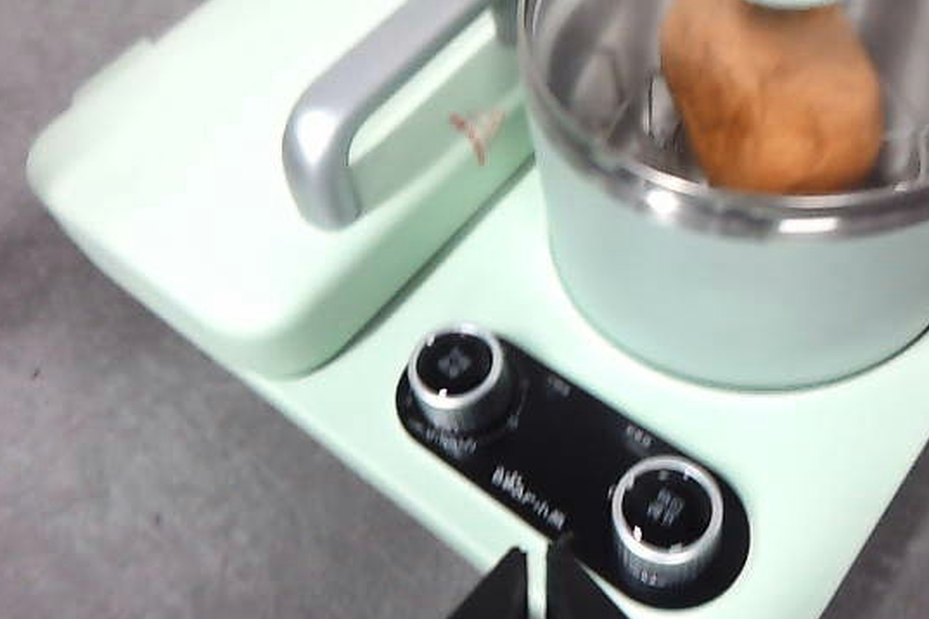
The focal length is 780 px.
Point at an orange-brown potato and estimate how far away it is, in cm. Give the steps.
Pixel: (774, 90)
Endpoints: (666, 82), (877, 82)
Size in pixels = 877 - 666 = 211 px
Physical size: about 6.6 cm
Distance = focal length * physical size / size in pixels = 780 * 6.6 / 211 = 24.4 cm
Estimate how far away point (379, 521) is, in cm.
32.1
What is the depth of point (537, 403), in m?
0.274
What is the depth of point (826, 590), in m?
0.234
